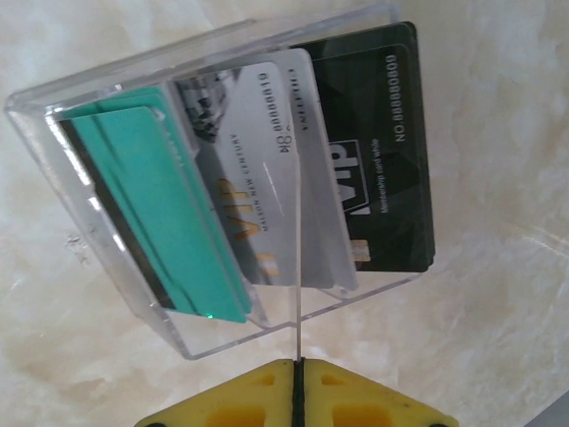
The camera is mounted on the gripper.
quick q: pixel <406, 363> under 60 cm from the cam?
yes
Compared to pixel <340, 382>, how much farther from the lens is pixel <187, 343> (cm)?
13.1
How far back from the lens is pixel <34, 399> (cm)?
18.6
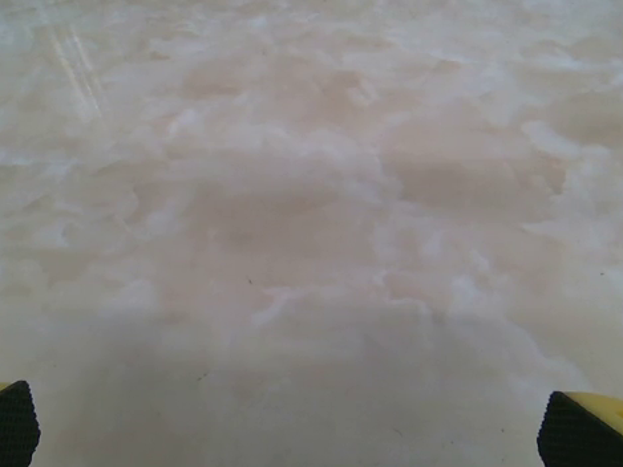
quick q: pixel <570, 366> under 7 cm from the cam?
no
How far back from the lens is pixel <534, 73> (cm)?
24.7
